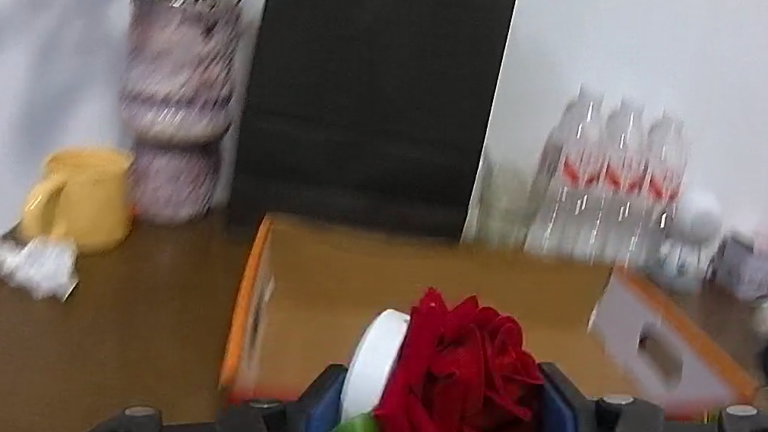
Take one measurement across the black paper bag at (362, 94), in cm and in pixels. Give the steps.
True size ≈ 24.9 cm
Opposite edges: (250, 71), (487, 121)
Size in the image = √((487 - 250)² + (121 - 71)²) = 242 px
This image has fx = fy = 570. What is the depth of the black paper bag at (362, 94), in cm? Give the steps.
Depth = focal length · true size / size in the image = 570 · 24.9 / 242 = 58.6 cm
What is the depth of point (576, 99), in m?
0.689
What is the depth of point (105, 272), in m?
0.436
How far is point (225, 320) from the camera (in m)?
0.423
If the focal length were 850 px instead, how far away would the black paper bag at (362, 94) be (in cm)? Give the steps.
Depth = focal length · true size / size in the image = 850 · 24.9 / 242 = 87.5 cm
